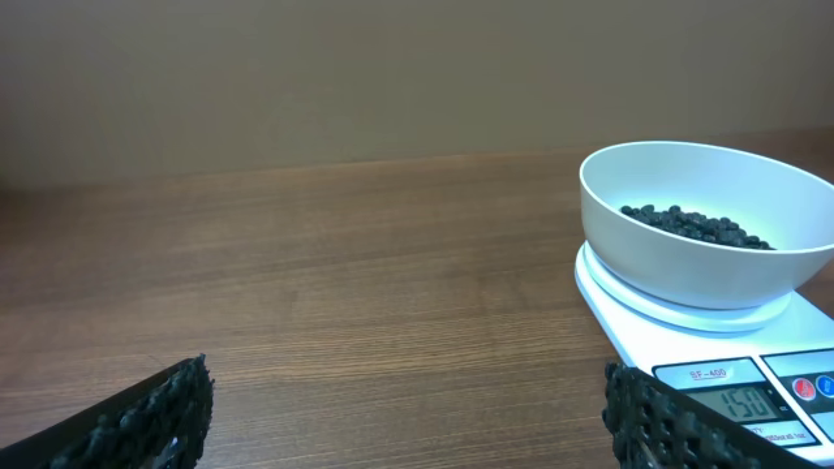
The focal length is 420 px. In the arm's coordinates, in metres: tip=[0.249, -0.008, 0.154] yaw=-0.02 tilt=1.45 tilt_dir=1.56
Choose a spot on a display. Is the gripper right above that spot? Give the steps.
Display: at (743, 404)
Going straight down, the gripper lands: below the picture
Gap right in the picture ~ 0.182 m
Gap up in the picture ~ 0.093 m
Picture right, in the arm's axes = (cos(yaw), sin(yaw)) = (cos(-0.02), sin(-0.02)) = (1.000, -0.020)
Picture up, in the arm's axes = (-sin(yaw), cos(yaw)) = (0.020, 1.000)
Move = gap right * picture right + gap up * picture up = 0.182 * (1.000, -0.020) + 0.093 * (0.020, 1.000) = (0.184, 0.089) m
Target = tip + move = (0.249, -0.008) + (0.184, 0.089) = (0.433, 0.081) m
Length of the move = sqrt(0.184**2 + 0.089**2) = 0.204 m
Lined up (within 0.02 m)? 0.204 >= 0.02, so no
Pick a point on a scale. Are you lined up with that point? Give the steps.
Scale: at (746, 358)
Going straight down, the gripper lands: below the picture
Gap right in the picture ~ 0.201 m
Gap up in the picture ~ 0.122 m
Picture right, in the arm's axes = (cos(yaw), sin(yaw)) = (cos(-0.02), sin(-0.02)) = (1.000, -0.020)
Picture up, in the arm's axes = (-sin(yaw), cos(yaw)) = (0.020, 1.000)
Move = gap right * picture right + gap up * picture up = 0.201 * (1.000, -0.020) + 0.122 * (0.020, 1.000) = (0.203, 0.118) m
Target = tip + move = (0.249, -0.008) + (0.203, 0.118) = (0.452, 0.110) m
Length of the move = sqrt(0.203**2 + 0.118**2) = 0.235 m
Lined up (within 0.02 m)? 0.235 >= 0.02, so no
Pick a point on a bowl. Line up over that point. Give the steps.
Bowl: at (719, 181)
Going straight down, the gripper lands: below the picture
Gap right in the picture ~ 0.245 m
Gap up in the picture ~ 0.258 m
Picture right, in the arm's axes = (cos(yaw), sin(yaw)) = (cos(-0.02), sin(-0.02)) = (1.000, -0.020)
Picture up, in the arm's axes = (-sin(yaw), cos(yaw)) = (0.020, 1.000)
Move = gap right * picture right + gap up * picture up = 0.245 * (1.000, -0.020) + 0.258 * (0.020, 1.000) = (0.250, 0.253) m
Target = tip + move = (0.249, -0.008) + (0.250, 0.253) = (0.499, 0.245) m
Length of the move = sqrt(0.250**2 + 0.253**2) = 0.356 m
Lined up before moving (within 0.02 m)? 0.356 >= 0.02, so no
